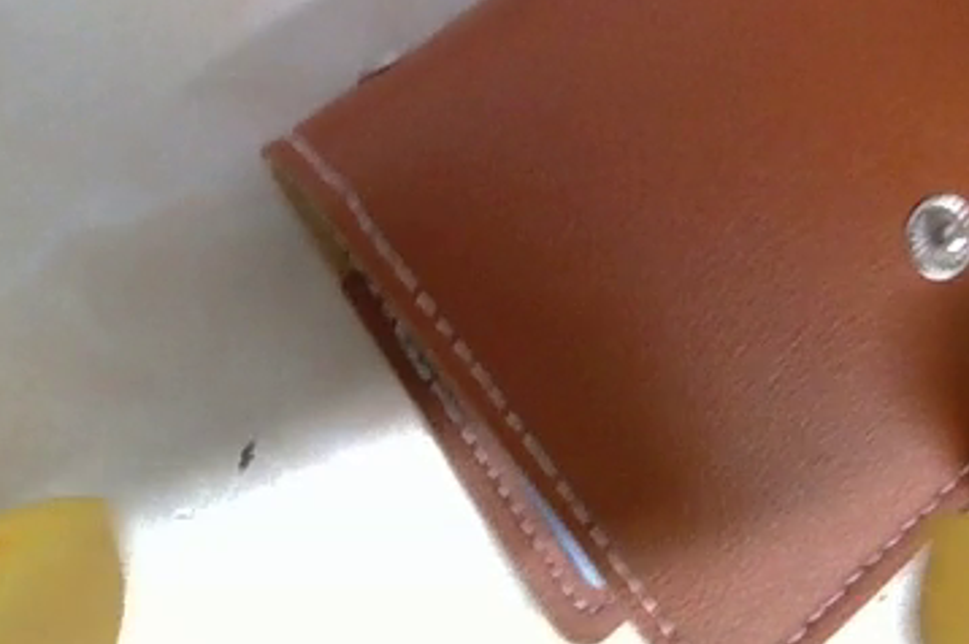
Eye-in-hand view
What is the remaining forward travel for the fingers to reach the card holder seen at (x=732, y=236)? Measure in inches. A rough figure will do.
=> 1 in ahead.
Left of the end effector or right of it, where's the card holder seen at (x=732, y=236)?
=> The card holder seen at (x=732, y=236)? right.
